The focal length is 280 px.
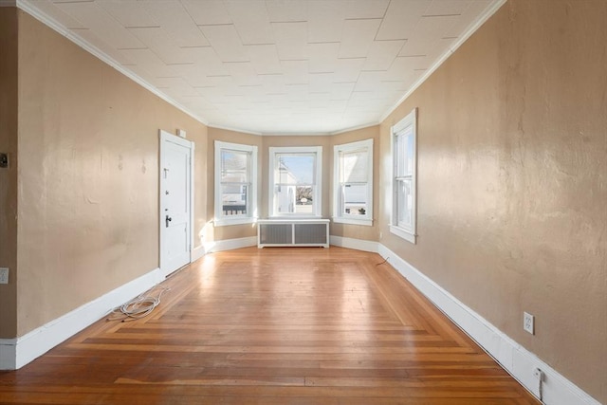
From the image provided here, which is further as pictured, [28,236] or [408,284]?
[408,284]

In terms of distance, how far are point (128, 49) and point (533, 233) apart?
12.0ft

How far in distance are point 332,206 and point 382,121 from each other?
6.95 ft

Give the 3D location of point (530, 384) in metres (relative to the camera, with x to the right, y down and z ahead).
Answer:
(1.39, 1.12, 1.71)

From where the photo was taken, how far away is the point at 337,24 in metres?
2.27

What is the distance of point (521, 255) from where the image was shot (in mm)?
1802

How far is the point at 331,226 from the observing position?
6.35 metres

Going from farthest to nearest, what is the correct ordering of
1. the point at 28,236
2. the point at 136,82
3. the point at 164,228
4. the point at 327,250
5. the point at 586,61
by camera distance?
the point at 327,250, the point at 164,228, the point at 136,82, the point at 28,236, the point at 586,61

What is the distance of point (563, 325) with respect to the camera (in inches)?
59.2

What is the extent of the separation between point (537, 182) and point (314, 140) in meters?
4.99

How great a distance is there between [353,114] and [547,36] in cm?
336

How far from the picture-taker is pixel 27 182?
81.1 inches

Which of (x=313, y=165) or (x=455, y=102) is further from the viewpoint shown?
(x=313, y=165)

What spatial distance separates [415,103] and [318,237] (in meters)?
3.46

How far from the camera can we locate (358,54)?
275 centimetres

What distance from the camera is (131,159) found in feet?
10.7

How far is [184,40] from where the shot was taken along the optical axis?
2.52 m

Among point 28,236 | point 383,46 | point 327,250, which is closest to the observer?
point 28,236

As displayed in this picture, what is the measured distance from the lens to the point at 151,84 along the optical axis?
3.55 meters

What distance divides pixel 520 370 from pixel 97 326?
340 cm

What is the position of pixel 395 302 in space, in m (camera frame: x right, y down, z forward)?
(1.03, 1.11, 3.12)

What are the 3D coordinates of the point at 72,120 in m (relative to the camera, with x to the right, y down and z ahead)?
(-2.02, -0.71, 2.44)

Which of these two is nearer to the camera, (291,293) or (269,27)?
(269,27)
